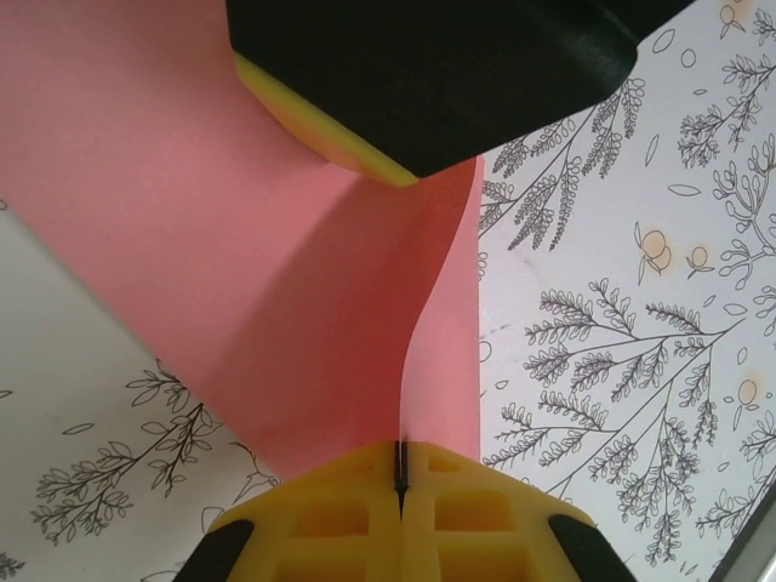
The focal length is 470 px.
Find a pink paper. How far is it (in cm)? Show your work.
Pixel: (275, 273)
Edges: (43, 238), (475, 238)
Size in pixels = 475 - 43 = 432 px
True size ≈ 10.0 cm
Depth = focal length * true size / size in pixels = 470 * 10.0 / 432 = 10.9 cm
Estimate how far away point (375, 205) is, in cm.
11.6
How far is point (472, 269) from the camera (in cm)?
12.9
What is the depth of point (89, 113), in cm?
9.7
